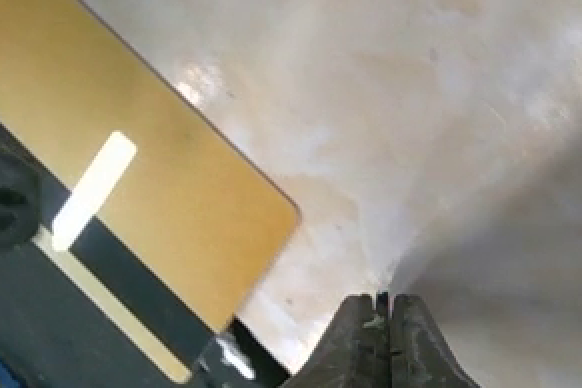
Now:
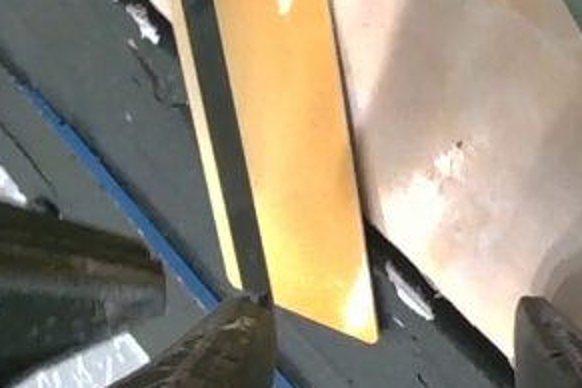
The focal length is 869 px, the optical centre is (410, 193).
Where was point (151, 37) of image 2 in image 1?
[239, 366]
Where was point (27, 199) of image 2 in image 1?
out of view
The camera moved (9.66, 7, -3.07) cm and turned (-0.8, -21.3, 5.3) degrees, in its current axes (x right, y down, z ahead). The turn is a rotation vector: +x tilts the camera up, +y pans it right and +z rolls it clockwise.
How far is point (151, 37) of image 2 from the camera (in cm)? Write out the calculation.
Match in image 1: (239, 366)
Lens distortion: small
Without the rotation = (239, 366) rotated by (0.8, 21.3, -5.3) degrees = (582, 353)
Disparity in x = 582 - 151 = 431 px
Pixels from centre = 582 - 410 = 172 px
Depth = (focal length * move right - pixels from centre * move ahead) / disparity = (869 * 9.66 - 172 * (-3.07)) / 431 = (8394.54 - (-528.04)) / 431 = 8922.58 / 431 = 20.7 cm
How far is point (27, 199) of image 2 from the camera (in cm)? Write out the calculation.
Match in image 1: out of view, so can't triangulate
Depth ~ 29.6 cm
